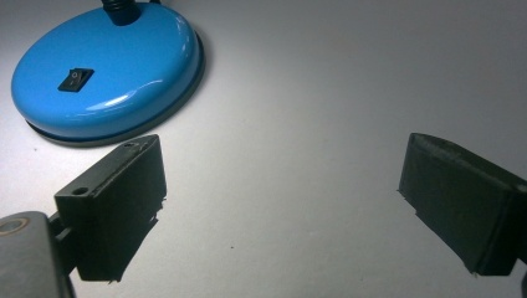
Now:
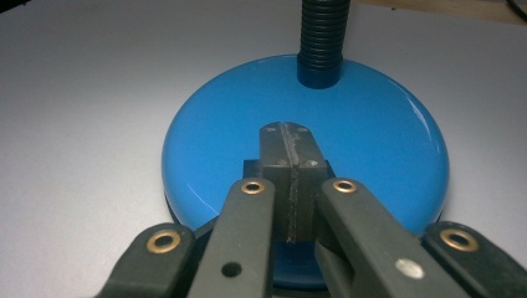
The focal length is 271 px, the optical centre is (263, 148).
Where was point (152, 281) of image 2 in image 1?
on the gripper
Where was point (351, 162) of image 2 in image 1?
[126, 65]
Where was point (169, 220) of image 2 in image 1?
[28, 124]
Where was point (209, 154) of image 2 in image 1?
[39, 75]
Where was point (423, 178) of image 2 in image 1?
[167, 68]
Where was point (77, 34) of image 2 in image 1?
out of view
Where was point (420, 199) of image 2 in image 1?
[161, 79]
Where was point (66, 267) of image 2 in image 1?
out of view
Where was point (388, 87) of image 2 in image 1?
[169, 18]
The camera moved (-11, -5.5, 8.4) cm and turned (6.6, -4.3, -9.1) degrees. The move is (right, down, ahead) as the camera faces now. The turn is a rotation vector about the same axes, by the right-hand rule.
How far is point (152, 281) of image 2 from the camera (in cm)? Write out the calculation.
Same point in image 1: it moves with the camera, so can't triangulate
Depth by eye: about 4.7 cm
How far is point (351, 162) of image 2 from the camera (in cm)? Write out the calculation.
Same point in image 1: (126, 65)
Lens distortion: small
Without the rotation = (126, 65) rotated by (-6.6, 4.3, 9.1) degrees = (166, 83)
Disparity in x = 166 - 351 = -185 px
Pixels from centre = 166 - 263 = -97 px
Depth = (focal length * move right - pixels from centre * move ahead) / disparity = (271 * (-11) - (-97) * 8.4) / (-185) = (-2981 - (-814.8)) / (-185) = -2166.2 / (-185) = 11.7 cm
